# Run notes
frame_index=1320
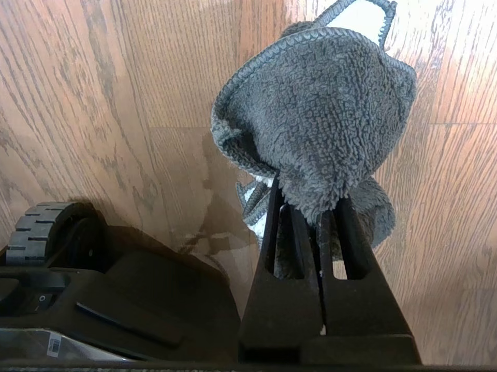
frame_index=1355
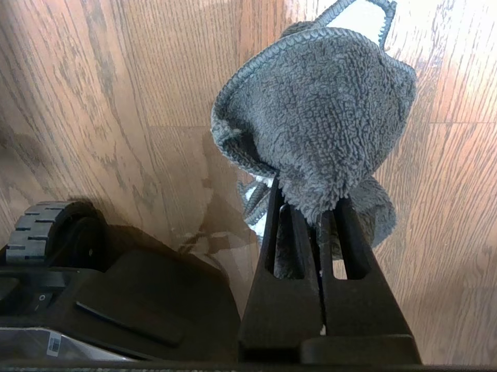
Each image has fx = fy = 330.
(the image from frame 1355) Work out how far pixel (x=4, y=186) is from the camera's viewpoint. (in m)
0.541
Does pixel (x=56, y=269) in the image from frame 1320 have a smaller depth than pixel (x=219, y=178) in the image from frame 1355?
Yep.
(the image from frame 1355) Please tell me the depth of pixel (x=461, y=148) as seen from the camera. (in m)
0.441
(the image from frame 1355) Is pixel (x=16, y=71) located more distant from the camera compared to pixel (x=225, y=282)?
Nope.
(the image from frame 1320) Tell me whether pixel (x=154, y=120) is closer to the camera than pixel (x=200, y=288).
Yep.
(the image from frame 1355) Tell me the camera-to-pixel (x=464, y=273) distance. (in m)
0.548
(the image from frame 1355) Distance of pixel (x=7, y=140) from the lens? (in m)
0.500
